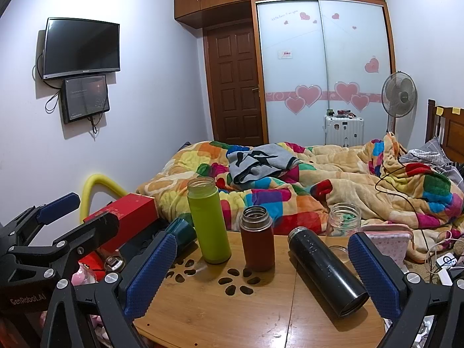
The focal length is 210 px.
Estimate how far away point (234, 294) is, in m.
0.33
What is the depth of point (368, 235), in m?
0.51
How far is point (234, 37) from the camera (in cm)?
244.9
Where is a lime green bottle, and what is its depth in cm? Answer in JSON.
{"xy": [203, 192], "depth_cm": 35.2}
